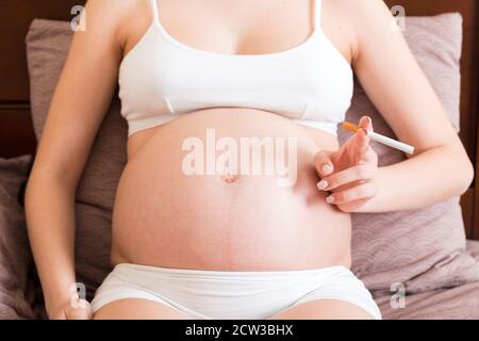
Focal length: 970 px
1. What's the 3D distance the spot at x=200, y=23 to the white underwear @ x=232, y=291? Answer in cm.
Looks like 35.2cm.
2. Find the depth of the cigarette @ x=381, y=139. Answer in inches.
The camera is 43.3in from the cigarette @ x=381, y=139.
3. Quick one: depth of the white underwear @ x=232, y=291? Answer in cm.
The depth is 110.0cm.
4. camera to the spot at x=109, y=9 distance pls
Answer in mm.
About 1253mm.
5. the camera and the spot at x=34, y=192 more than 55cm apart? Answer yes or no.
Yes.
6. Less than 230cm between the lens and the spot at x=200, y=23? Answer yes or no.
Yes.
